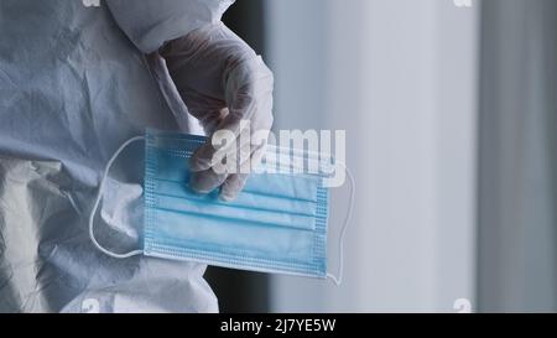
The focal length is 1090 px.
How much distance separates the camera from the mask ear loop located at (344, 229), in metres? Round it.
Estimated at 1.01 m.

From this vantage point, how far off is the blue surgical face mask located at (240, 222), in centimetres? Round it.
I'd say 91 cm.

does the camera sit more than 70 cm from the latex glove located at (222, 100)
Yes.

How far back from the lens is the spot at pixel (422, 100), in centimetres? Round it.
Roughly 103 cm from the viewpoint.

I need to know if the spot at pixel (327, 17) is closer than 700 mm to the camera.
No.

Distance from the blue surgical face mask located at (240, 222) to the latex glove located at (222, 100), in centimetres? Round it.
It comes to 11 cm.

